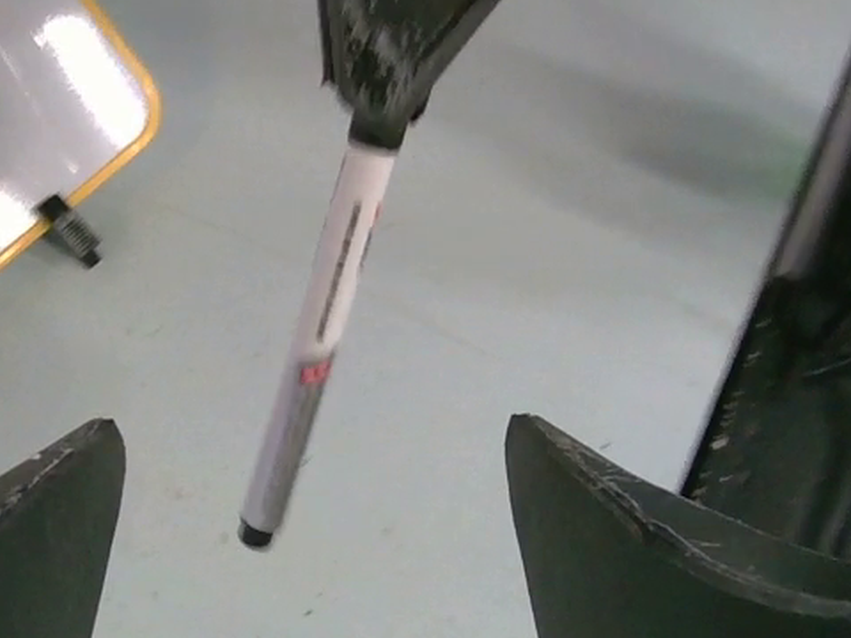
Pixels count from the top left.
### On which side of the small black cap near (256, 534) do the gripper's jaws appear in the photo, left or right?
right

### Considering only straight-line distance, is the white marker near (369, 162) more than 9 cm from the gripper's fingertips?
no

